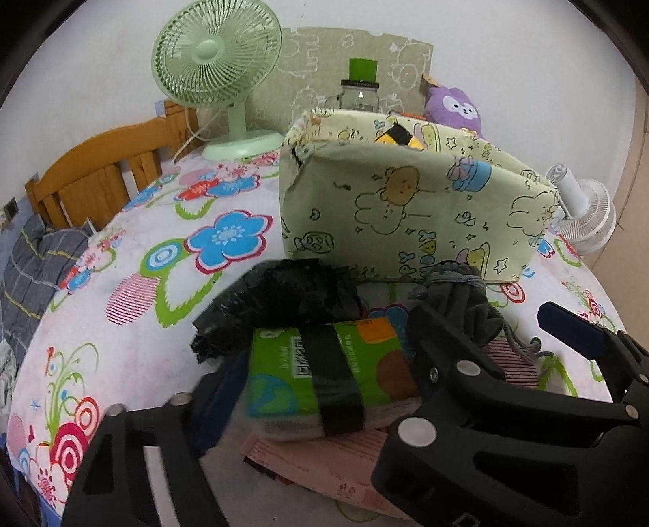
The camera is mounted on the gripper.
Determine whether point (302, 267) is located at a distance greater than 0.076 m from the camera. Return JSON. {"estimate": true}
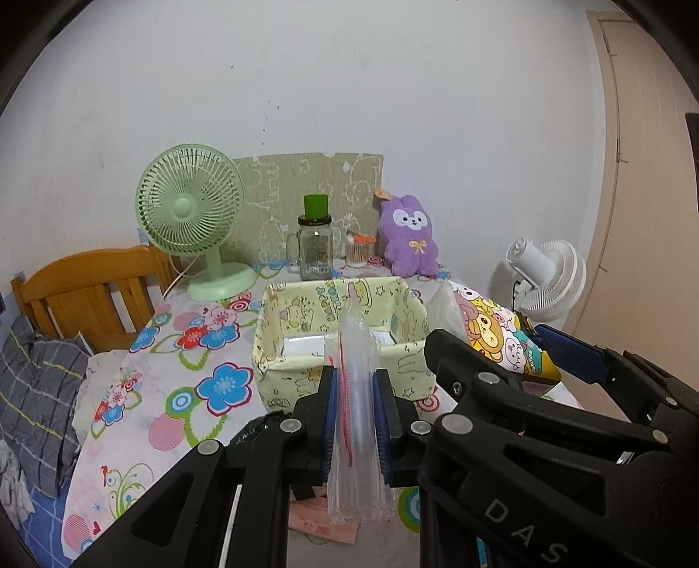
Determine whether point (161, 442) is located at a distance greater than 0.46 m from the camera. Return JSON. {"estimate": false}
